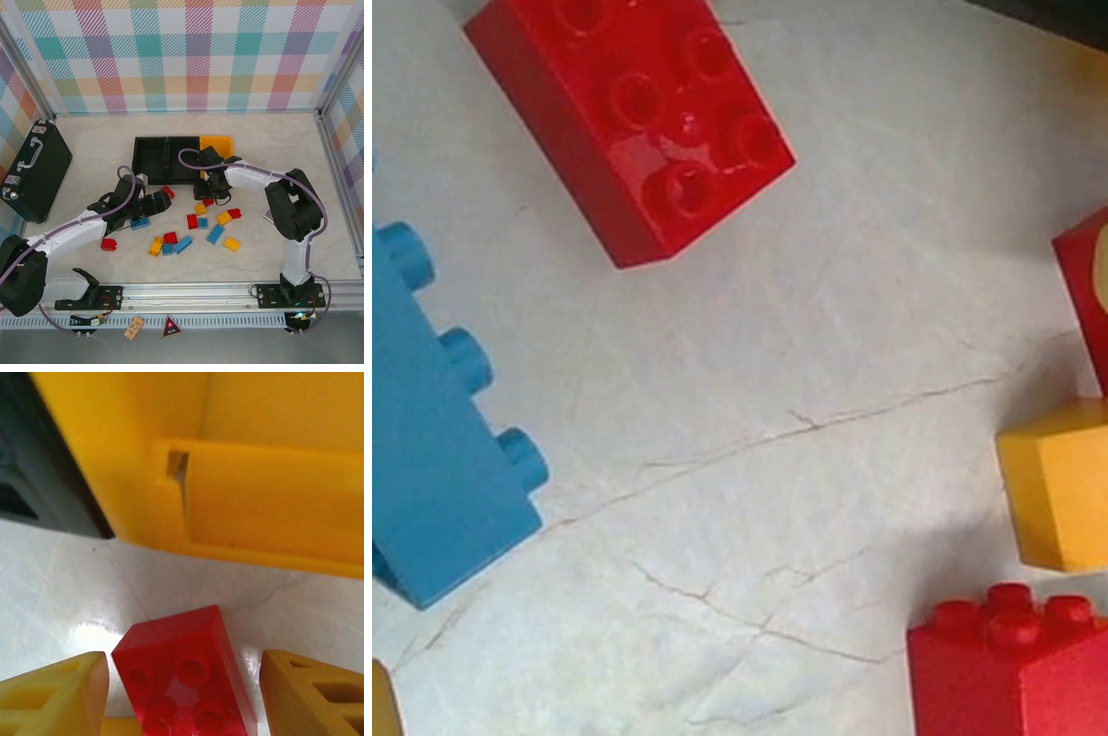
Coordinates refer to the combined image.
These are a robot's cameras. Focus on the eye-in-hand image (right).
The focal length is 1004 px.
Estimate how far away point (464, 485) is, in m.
0.128
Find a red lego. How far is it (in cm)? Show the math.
Pixel: (630, 90)
Edges: (542, 149), (732, 41)
Size in the image = sqrt((732 - 542)^2 + (149 - 41)^2) = 219 px
Physical size: about 3.6 cm
Distance = focal length * physical size / size in the image = 1004 * 3.6 / 219 = 16.5 cm
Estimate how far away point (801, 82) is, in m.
0.201
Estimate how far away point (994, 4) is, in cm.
19.3
